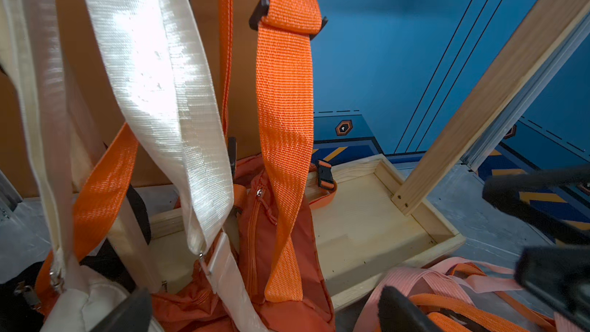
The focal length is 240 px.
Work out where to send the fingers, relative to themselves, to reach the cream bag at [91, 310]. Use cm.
left 12.4 cm / down 7.8 cm / forward 4.8 cm
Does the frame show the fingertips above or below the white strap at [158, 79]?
below
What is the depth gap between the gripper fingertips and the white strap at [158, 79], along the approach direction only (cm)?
roughly 6.5 cm
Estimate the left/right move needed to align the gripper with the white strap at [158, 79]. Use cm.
left 5.4 cm
